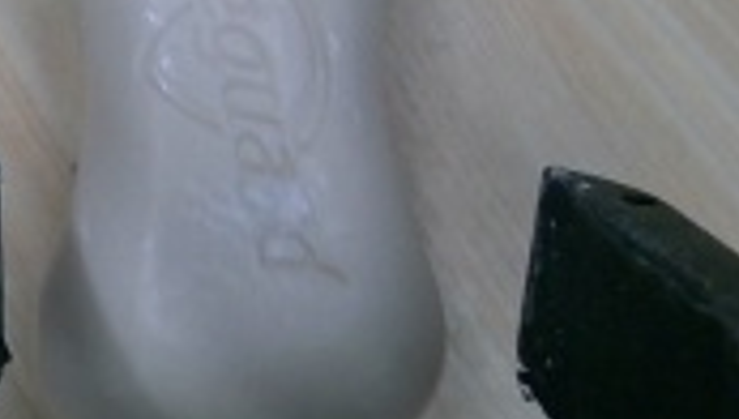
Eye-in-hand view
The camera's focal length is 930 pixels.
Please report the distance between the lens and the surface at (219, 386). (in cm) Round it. Maybe 11 centimeters.
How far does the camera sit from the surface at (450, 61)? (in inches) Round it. It's about 6 inches away.
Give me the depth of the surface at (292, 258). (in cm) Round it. 11 centimeters from the camera.
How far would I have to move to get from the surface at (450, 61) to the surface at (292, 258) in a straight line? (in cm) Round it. ~6 centimeters
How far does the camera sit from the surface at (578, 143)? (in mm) 159 millimeters, roughly.
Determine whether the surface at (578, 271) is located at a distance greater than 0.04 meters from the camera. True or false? true
